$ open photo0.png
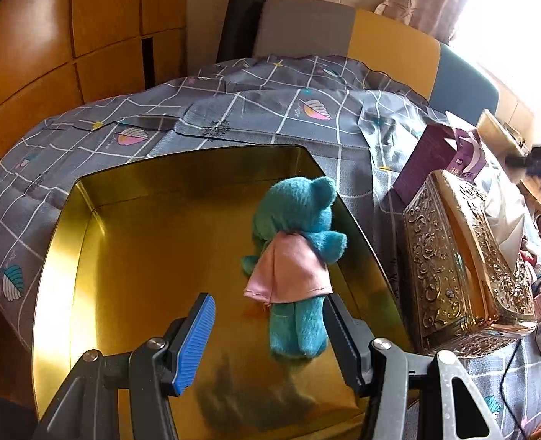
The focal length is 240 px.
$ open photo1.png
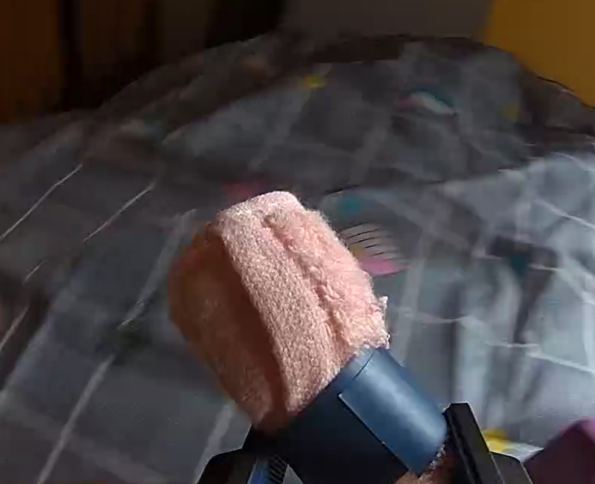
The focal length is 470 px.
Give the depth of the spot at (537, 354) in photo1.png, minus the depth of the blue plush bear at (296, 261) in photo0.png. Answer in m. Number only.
0.190
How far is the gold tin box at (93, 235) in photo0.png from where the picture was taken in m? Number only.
0.217
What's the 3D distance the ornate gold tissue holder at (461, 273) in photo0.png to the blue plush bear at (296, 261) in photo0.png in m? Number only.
0.129
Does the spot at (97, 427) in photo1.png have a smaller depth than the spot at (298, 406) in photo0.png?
no
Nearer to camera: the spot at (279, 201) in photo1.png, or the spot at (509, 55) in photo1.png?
spot at (279, 201) in photo1.png
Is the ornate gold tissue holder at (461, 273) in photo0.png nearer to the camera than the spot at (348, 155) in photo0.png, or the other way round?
ornate gold tissue holder at (461, 273) in photo0.png
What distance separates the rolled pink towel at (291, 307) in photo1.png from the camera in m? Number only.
0.098
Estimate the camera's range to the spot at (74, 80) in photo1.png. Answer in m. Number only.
1.004
